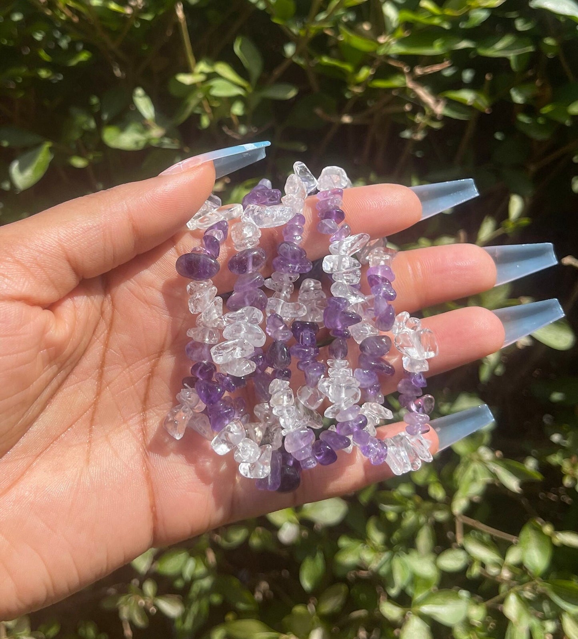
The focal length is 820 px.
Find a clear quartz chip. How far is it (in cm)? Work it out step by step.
Pixel: (213, 216)
Edges: (187, 224), (242, 207)
Size in pixels = sqrt((242 - 187)**2 + (224 - 207)**2) = 58 px
Physical size ~ 1.6 cm
Depth = focal length * physical size / size in pixels = 820 * 1.6 / 58 = 22.6 cm
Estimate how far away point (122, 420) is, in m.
0.215
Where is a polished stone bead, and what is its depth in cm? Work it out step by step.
Pixel: (197, 265)
Edges: (175, 264), (219, 267)
Size in pixels = sqrt((219 - 175)**2 + (267 - 264)**2) = 44 px
Physical size ~ 1.1 cm
Depth = focal length * physical size / size in pixels = 820 * 1.1 / 44 = 20.5 cm
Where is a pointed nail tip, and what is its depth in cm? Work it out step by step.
Pixel: (528, 318)
Edges: (504, 327), (561, 306)
Size in pixels = sqrt((561 - 504)**2 + (327 - 306)**2) = 61 px
Physical size ~ 1.7 cm
Depth = focal length * physical size / size in pixels = 820 * 1.7 / 61 = 22.9 cm
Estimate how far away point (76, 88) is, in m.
0.240
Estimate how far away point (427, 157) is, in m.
0.244
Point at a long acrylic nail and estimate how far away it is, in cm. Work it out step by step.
Pixel: (223, 158)
Edges: (161, 174), (270, 143)
Size in pixels = sqrt((270 - 161)**2 + (174 - 143)**2) = 113 px
Physical size ~ 3.1 cm
Depth = focal length * physical size / size in pixels = 820 * 3.1 / 113 = 22.5 cm
